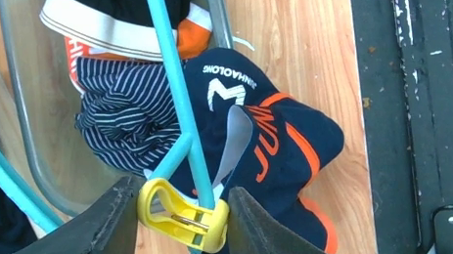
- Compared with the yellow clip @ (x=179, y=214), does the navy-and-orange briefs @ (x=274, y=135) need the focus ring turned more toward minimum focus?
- no
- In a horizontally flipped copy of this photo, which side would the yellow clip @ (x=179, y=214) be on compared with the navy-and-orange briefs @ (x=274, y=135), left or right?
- right
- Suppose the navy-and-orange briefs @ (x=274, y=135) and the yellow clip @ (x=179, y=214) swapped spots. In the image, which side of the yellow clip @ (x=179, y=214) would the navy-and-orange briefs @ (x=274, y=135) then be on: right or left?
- left
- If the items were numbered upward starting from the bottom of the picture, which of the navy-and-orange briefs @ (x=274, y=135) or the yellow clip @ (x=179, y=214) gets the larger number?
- the navy-and-orange briefs
